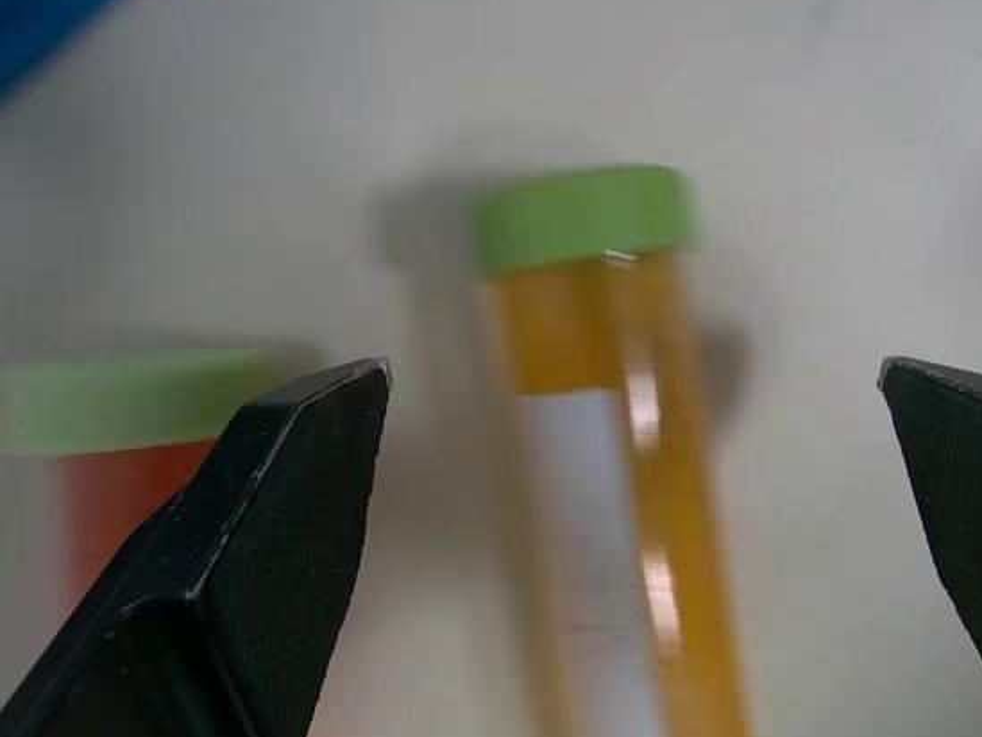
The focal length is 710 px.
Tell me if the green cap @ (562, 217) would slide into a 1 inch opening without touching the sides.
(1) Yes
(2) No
1
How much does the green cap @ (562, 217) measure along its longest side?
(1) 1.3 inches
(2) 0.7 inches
1
